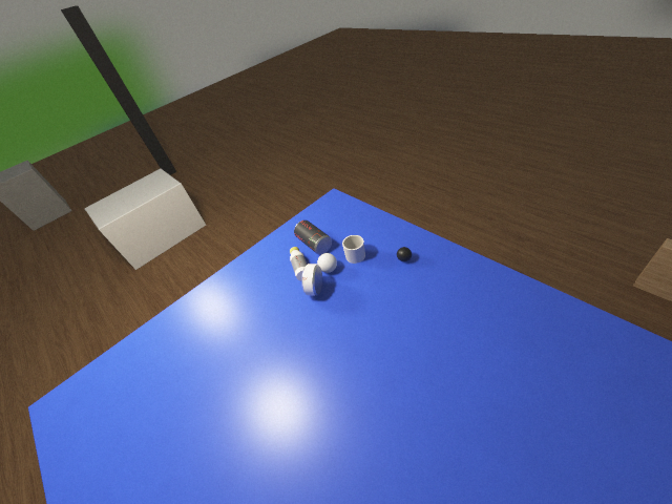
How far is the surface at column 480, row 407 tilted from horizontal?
0°.
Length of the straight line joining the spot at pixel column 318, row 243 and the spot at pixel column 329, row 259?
7.7 centimetres.
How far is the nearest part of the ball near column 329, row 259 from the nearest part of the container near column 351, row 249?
3.2 centimetres.
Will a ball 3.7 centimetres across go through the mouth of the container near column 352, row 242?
Yes.
